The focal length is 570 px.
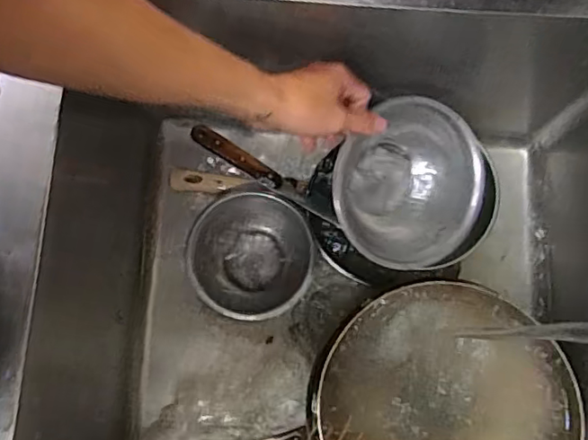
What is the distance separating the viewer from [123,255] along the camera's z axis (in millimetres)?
706

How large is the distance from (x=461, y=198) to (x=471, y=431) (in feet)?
0.863

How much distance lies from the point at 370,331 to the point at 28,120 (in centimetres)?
40.8

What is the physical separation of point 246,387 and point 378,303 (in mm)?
186

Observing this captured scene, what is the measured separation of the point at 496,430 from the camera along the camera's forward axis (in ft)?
2.071

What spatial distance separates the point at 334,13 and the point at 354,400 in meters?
0.405

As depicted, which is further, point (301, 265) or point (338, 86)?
point (301, 265)

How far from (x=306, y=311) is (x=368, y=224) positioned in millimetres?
142

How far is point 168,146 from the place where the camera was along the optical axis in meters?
0.731

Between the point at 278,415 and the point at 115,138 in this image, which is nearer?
the point at 278,415

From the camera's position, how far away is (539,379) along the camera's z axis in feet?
2.072

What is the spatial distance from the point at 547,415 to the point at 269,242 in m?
0.373

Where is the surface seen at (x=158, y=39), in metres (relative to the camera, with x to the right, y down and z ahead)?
(-0.096, -0.128, 0.402)

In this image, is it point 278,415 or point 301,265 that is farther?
point 301,265

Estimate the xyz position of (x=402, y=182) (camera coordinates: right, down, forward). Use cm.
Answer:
(12.3, -4.2, 64.7)

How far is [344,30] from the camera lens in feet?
1.690

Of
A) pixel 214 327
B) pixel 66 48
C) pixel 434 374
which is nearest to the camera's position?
pixel 66 48

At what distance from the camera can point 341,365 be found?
0.636m

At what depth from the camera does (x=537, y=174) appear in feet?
2.398

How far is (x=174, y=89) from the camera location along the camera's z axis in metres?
0.432

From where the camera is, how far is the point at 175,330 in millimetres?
713

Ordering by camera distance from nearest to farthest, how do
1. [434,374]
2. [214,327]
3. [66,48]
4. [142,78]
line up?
1. [66,48]
2. [142,78]
3. [434,374]
4. [214,327]

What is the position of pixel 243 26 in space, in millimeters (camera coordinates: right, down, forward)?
(-46, -175, 513)
